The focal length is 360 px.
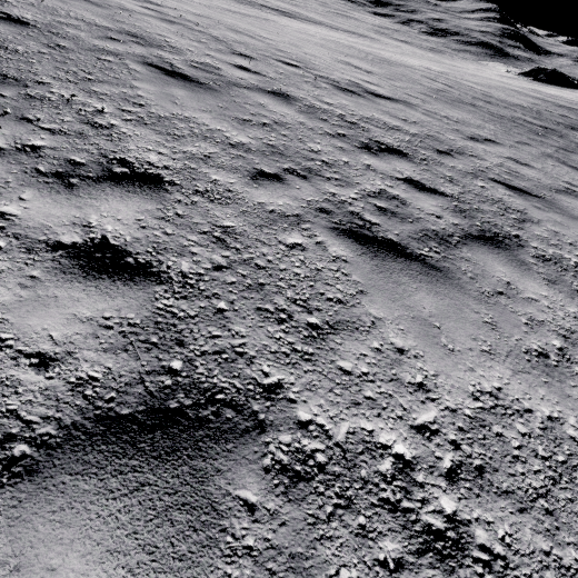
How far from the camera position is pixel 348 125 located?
5.82m

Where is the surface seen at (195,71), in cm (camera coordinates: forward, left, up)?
(538, 150, 347)

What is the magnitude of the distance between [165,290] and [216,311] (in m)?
0.35

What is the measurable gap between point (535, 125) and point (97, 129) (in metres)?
13.6

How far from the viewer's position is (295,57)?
8.69 m

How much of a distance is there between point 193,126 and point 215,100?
1.07 meters

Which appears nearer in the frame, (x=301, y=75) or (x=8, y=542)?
(x=8, y=542)

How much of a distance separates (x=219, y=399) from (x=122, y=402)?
461mm

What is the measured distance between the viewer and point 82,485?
4.65 feet

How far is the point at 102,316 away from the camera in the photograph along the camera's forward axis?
1.94m

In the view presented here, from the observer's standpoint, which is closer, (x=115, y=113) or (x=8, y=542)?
(x=8, y=542)

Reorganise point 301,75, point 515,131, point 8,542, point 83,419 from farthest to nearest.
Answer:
point 515,131
point 301,75
point 83,419
point 8,542

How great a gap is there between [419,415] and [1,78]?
4874 mm

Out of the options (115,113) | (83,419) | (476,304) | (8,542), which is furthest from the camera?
(115,113)

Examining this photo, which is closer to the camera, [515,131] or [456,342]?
[456,342]

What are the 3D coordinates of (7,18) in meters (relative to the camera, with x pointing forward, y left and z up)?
(4.51, 3.94, 3.78)

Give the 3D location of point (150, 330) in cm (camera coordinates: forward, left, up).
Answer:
(198, 78, -23)

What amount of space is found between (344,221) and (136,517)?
285cm

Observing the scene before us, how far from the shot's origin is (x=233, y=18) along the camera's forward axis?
38.4ft

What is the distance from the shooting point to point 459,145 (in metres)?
7.04

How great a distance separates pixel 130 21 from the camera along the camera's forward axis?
6388 mm

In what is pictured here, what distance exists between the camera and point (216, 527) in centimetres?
148

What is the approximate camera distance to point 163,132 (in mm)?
3649
